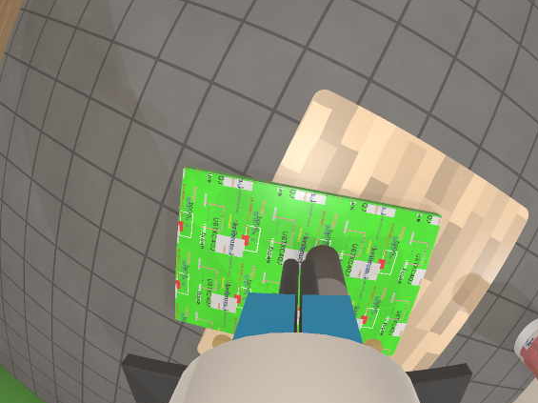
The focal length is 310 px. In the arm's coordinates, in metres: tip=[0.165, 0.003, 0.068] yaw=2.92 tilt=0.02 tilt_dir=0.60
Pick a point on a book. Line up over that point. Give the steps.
Book: at (287, 223)
Spot straight below the gripper: (302, 221)
Gap right in the image ≈ -0.012 m
Gap up in the image ≈ -0.002 m
Image right, in the arm's axes = (cos(yaw), sin(yaw)) = (cos(2.92), sin(2.92)) = (-0.976, 0.220)
Image up, in the arm's axes = (-sin(yaw), cos(yaw)) = (-0.220, -0.976)
Move = gap right * image right + gap up * image up = -0.012 * (-0.976, 0.220) + (-0.002) * (-0.220, -0.976) = (0.012, -0.001) m
Goal = tip + move = (0.165, 0.003) + (0.012, -0.001) = (0.177, 0.002) m
Distance to move = sqrt(0.012^2 + (-0.001)^2) = 0.012 m
Already lined up (within 0.02 m)? 0.012 < 0.02, so yes
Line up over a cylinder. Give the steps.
Cylinder: at (328, 271)
Spot straight below the gripper: (302, 221)
Gap right in the image ≈ 0.018 m
Gap up in the image ≈ -0.019 m
Image right, in the arm's axes = (cos(yaw), sin(yaw)) = (cos(2.92), sin(2.92)) = (-0.976, 0.220)
Image up, in the arm's axes = (-sin(yaw), cos(yaw)) = (-0.220, -0.976)
Move = gap right * image right + gap up * image up = 0.018 * (-0.976, 0.220) + (-0.019) * (-0.220, -0.976) = (-0.013, 0.023) m
Goal = tip + move = (0.165, 0.003) + (-0.013, 0.023) = (0.152, 0.026) m
Distance to move = sqrt((-0.013)^2 + 0.023^2) = 0.026 m
Already lined up (within 0.02 m)? 0.026 >= 0.02, so no
